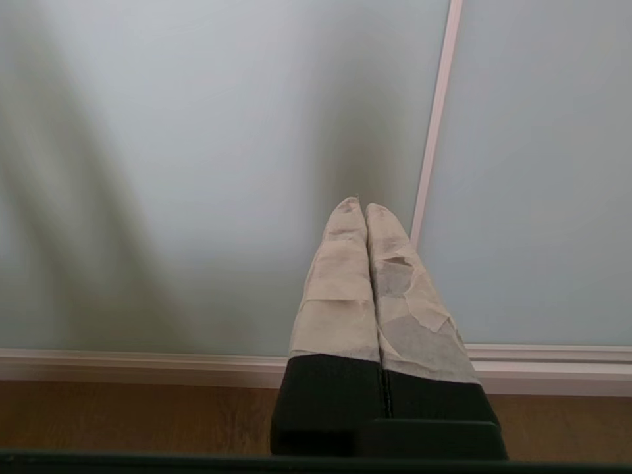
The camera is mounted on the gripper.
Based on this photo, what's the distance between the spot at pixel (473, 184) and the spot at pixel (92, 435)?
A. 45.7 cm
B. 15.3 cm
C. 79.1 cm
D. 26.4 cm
C. 79.1 cm
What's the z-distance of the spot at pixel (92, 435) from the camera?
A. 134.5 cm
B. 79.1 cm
B. 79.1 cm
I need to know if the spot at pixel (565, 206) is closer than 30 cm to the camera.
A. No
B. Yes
A. No
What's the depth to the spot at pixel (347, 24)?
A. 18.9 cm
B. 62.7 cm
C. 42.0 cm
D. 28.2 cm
C. 42.0 cm
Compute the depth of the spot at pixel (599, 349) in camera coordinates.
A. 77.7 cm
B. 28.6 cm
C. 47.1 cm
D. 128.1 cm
A. 77.7 cm
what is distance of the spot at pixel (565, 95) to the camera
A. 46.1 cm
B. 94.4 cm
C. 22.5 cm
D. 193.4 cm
A. 46.1 cm
